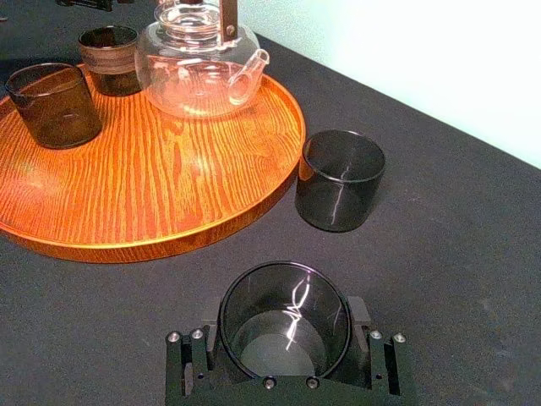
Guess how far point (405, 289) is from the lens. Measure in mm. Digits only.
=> 240
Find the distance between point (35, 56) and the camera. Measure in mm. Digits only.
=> 479
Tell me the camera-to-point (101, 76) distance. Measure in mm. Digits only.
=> 380
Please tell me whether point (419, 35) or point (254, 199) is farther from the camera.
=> point (419, 35)
